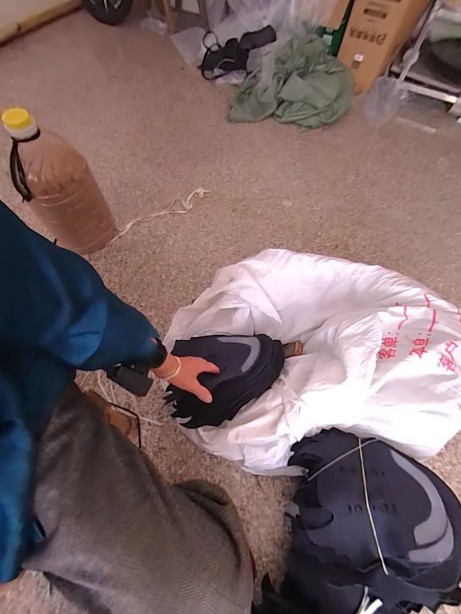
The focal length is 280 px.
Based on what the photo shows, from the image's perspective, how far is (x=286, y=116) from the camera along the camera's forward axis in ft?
4.098

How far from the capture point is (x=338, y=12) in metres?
1.161

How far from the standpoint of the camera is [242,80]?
1.250m

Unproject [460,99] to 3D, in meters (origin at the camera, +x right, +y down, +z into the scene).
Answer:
(1.059, -0.955, 1.284)

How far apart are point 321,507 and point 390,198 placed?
1.117 m

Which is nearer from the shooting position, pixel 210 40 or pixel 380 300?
pixel 380 300

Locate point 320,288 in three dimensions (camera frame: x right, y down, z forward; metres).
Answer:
(0.230, -0.048, 0.715)

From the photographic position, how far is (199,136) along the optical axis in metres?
1.255

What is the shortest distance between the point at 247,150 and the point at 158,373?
992 millimetres

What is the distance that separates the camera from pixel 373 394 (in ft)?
1.797

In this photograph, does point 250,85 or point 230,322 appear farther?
point 250,85

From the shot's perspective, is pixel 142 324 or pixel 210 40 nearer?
pixel 142 324

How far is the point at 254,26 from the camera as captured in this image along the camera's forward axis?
4.083ft

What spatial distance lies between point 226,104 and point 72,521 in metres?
1.551

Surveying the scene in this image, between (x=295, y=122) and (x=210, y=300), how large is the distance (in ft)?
3.390

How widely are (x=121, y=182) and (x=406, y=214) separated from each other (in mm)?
1132

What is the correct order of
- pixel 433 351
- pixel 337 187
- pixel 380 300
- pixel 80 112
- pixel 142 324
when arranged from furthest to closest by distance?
pixel 80 112 → pixel 337 187 → pixel 380 300 → pixel 433 351 → pixel 142 324

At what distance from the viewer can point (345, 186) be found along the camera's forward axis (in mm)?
1135

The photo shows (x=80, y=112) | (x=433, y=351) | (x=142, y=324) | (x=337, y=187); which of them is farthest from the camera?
(x=80, y=112)

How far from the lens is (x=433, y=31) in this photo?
4.032ft

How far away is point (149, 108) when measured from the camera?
1.233 m

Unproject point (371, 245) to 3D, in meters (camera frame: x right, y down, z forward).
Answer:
(0.506, -0.221, 1.003)

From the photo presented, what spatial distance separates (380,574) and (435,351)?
38.1 cm
